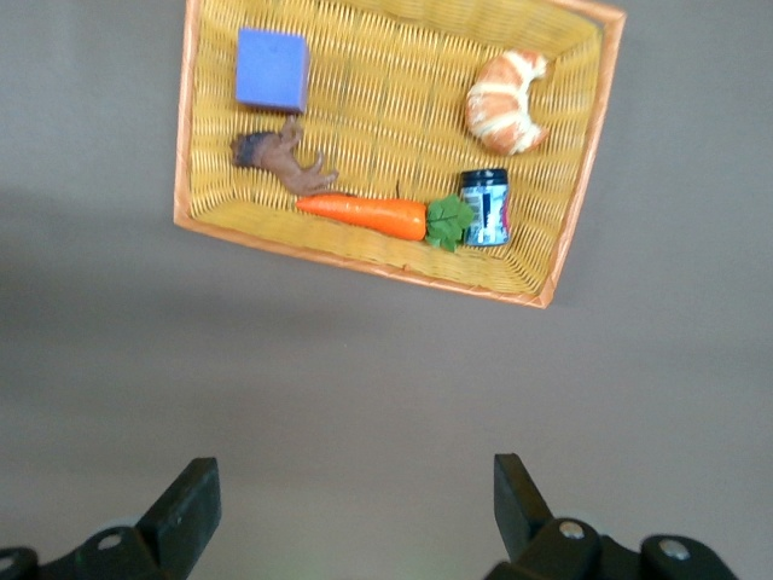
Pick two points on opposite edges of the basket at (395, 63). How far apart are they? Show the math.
Physical size ~ 39.6 cm
Edges: (182, 82), (594, 160)
Apparent size = sqrt((594 - 182)**2 + (160 - 82)**2) = 419 px
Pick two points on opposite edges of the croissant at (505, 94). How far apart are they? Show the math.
Physical size ~ 9.7 cm
Edges: (505, 52), (507, 154)
Apparent size = sqrt((507 - 505)**2 + (154 - 52)**2) = 102 px
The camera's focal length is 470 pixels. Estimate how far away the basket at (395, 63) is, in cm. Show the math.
Depth = focal length * physical size / apparent size = 470 * 39.6 / 419 = 44.4 cm
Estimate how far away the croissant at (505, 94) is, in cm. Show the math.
Depth = focal length * physical size / apparent size = 470 * 9.7 / 102 = 44.7 cm
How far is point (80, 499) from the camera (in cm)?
59.7
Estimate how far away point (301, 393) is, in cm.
56.7
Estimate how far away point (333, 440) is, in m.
0.582
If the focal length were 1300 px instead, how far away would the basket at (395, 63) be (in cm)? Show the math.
Depth = focal length * physical size / apparent size = 1300 * 39.6 / 419 = 122.9 cm
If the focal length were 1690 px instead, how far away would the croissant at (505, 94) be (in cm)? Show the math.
Depth = focal length * physical size / apparent size = 1690 * 9.7 / 102 = 160.7 cm
